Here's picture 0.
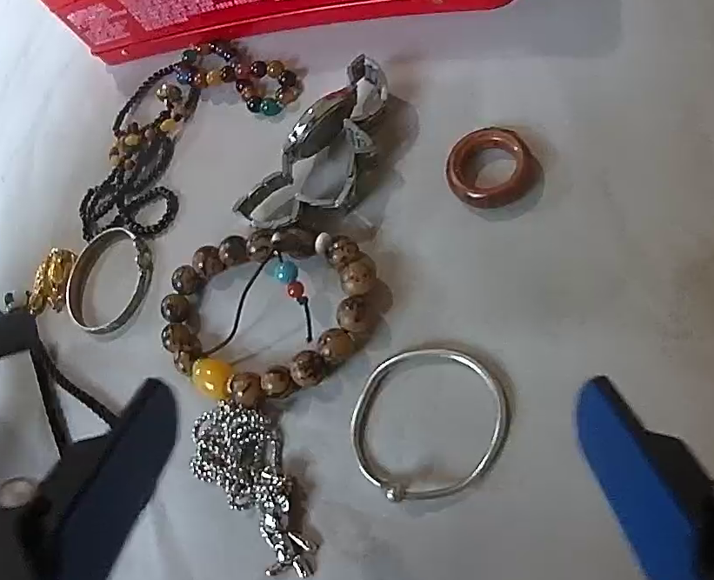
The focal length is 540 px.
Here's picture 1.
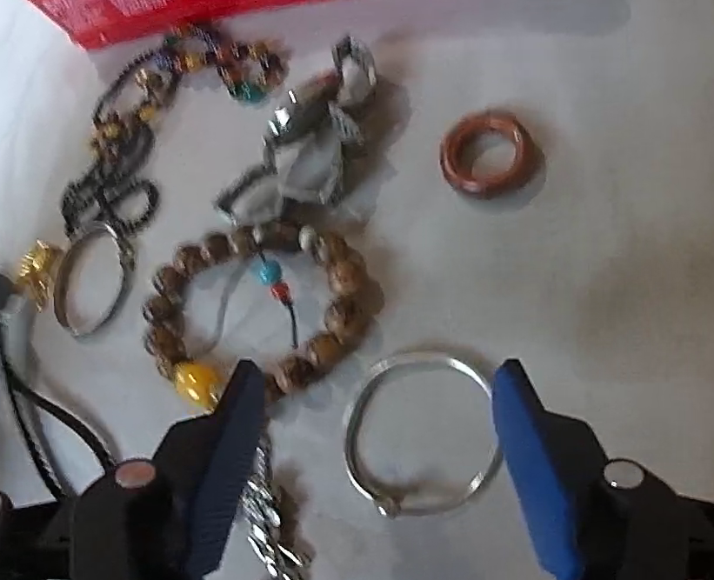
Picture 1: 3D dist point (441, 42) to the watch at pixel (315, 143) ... 6 centimeters.
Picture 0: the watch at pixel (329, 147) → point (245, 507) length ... 13 centimeters.
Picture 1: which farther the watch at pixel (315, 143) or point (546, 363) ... The watch at pixel (315, 143).
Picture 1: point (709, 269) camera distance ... 13 centimeters.
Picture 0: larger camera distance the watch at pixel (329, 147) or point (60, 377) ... Point (60, 377).
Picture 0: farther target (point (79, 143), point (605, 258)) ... Point (79, 143).
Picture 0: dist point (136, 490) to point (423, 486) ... 9 centimeters.
